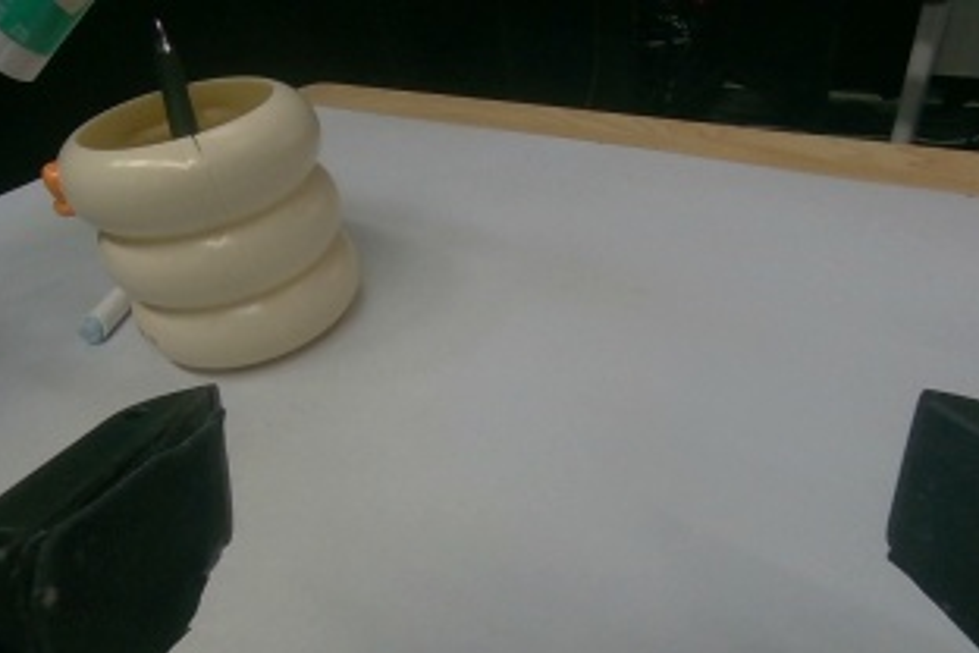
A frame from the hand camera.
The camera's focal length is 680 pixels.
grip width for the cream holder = 9.3 centimeters
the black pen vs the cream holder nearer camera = The cream holder
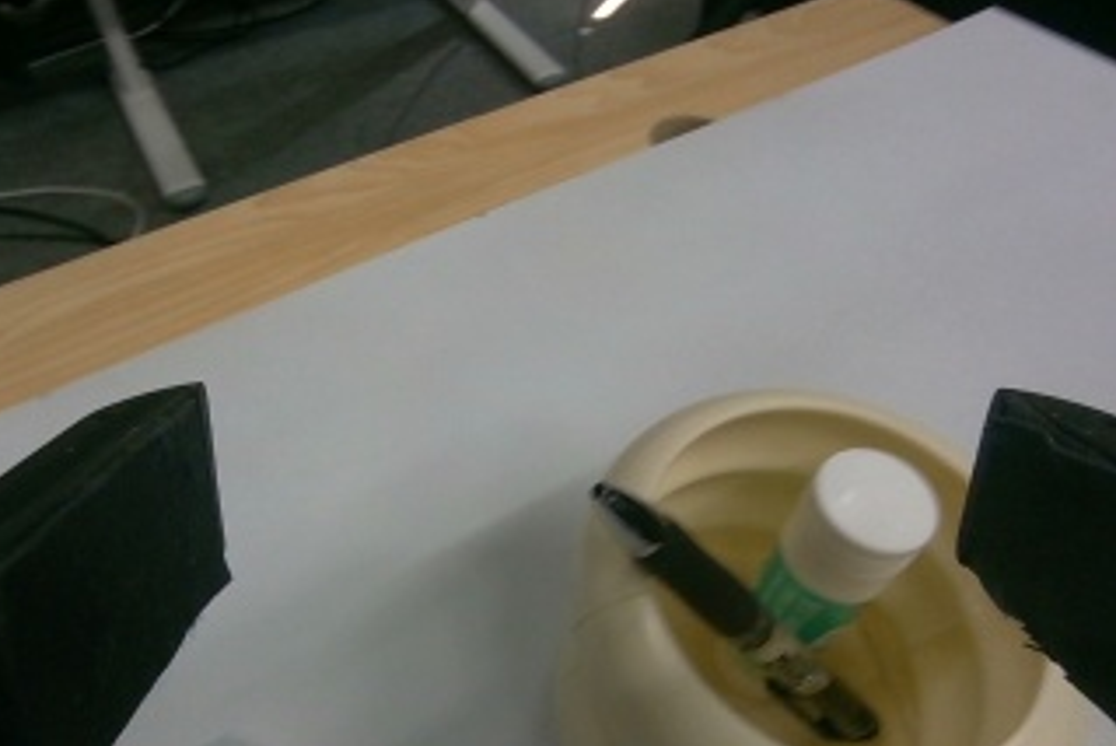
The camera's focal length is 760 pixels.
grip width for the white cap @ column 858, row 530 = 3.4 centimeters
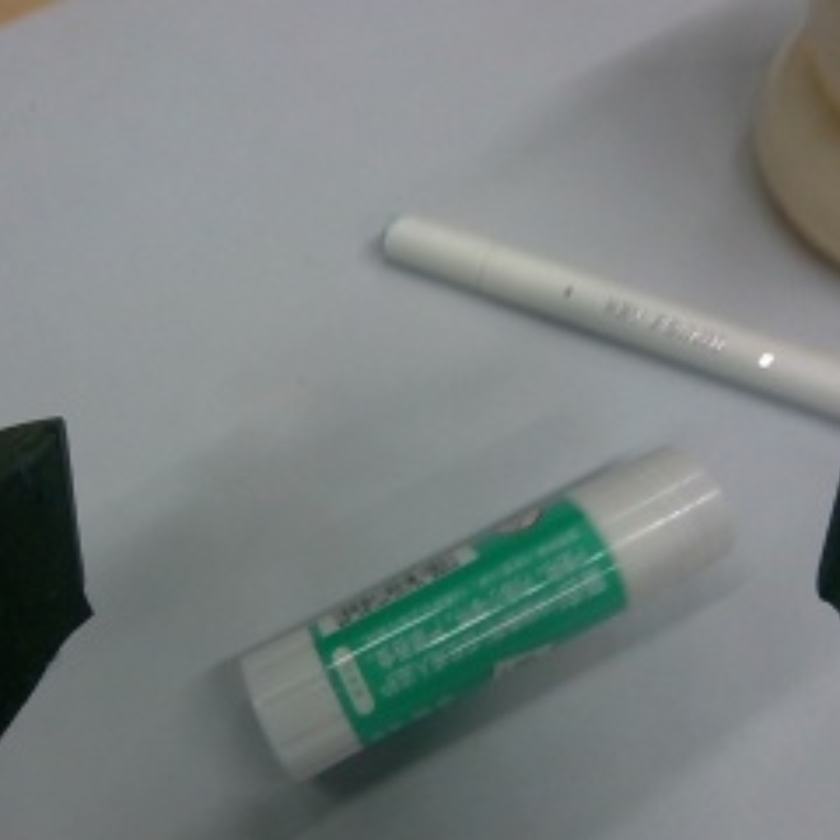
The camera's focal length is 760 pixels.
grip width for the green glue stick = 2.4 centimeters
